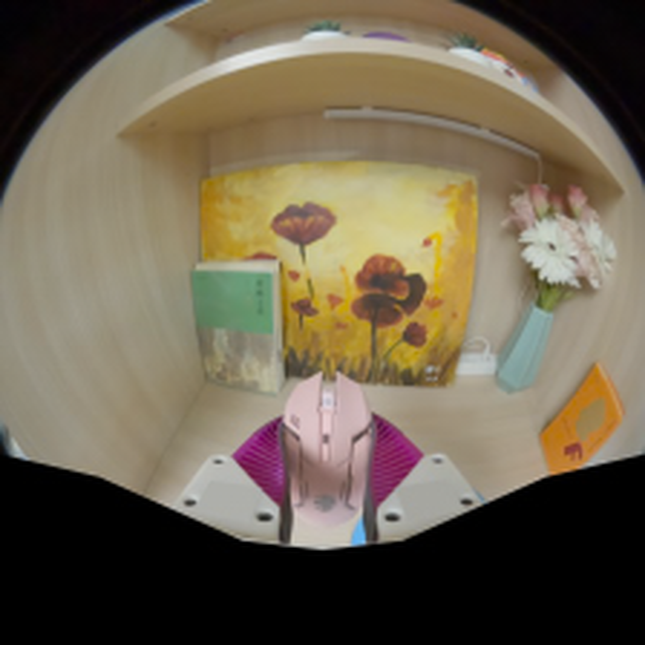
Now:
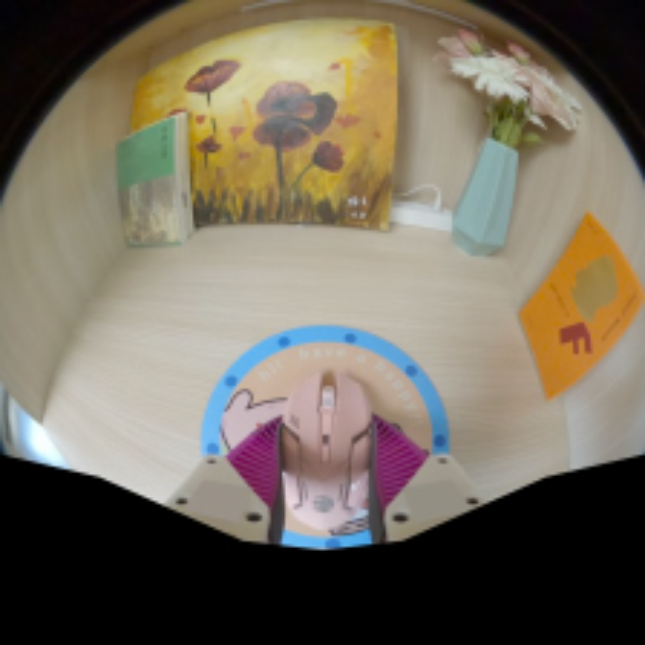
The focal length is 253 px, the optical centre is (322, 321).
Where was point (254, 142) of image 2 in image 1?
[352, 315]
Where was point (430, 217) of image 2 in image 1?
[480, 366]
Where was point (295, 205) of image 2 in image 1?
[383, 372]
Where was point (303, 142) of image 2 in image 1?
[396, 321]
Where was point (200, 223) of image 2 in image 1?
[290, 374]
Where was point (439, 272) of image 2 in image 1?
[488, 418]
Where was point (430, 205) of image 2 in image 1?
[480, 354]
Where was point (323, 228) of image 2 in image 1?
[403, 387]
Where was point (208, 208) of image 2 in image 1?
[301, 365]
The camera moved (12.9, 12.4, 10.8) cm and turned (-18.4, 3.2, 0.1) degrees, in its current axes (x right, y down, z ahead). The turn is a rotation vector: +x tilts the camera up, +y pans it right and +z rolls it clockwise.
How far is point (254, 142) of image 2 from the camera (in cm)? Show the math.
Same point in image 1: (352, 315)
Lens distortion: too large to triangulate
Depth ≈ 29.8 cm
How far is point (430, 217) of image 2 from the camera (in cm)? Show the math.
Same point in image 1: (480, 366)
Lens distortion: too large to triangulate
Depth ≈ 38.6 cm
